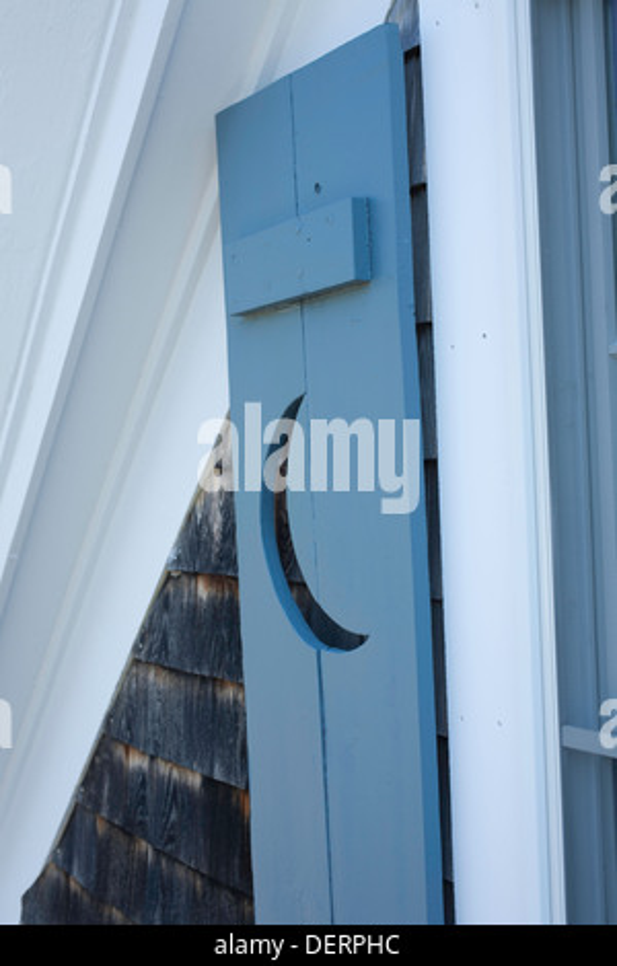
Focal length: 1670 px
Q: Please report the distance between the lens and the crescent moon cutout at [293, 568]. [cm] Digits only.
A: 163
Q: Along the viewing direction, how far away is pixel [615, 91]? [cm] Digits only.
A: 134
Q: From pixel [276, 562], how far is the crescent moon cutout at [293, 568]? [cm] Digits only.
A: 2
Q: What distance is pixel [276, 562] from the camera at? [cm] Digits only.
A: 164
Q: Estimate depth: pixel [325, 167]. [cm] Digits only.
A: 153
Q: Is pixel [420, 568] less than 300 centimeters from the camera? Answer yes or no.
A: Yes
Q: In the actual world, pixel [615, 91] is how far from pixel [325, 167]? [cm] Digits only.
A: 30
